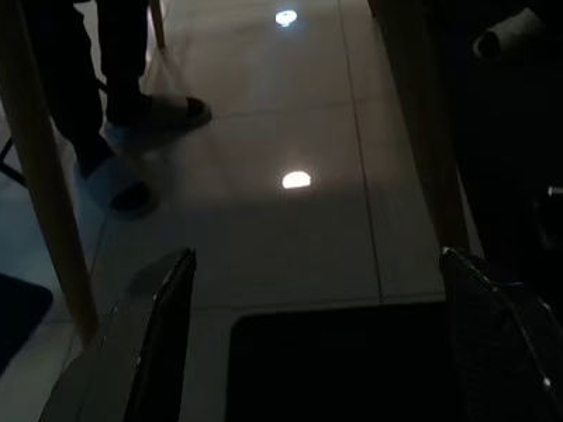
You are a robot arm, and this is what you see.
please estimate depth for pixel x=359, y=172
A) 45 inches
B) 77 inches
C) 131 inches
D) 26 inches
A
Which is closer: pixel x=52, y=411, pixel x=349, y=296?
A) pixel x=52, y=411
B) pixel x=349, y=296
A
Taking depth into account, what's the distance between pixel x=375, y=251 and pixel x=349, y=296?
A) 4 inches
B) 3 inches
C) 6 inches
A
How far apart, point to point, are pixel x=141, y=222 and pixel x=359, y=172?
A) 25 inches
B) 18 inches
C) 13 inches
D) 36 inches
B
How do pixel x=187, y=139 and pixel x=375, y=251 compare, which is closer to the camera?
A) pixel x=187, y=139
B) pixel x=375, y=251
B
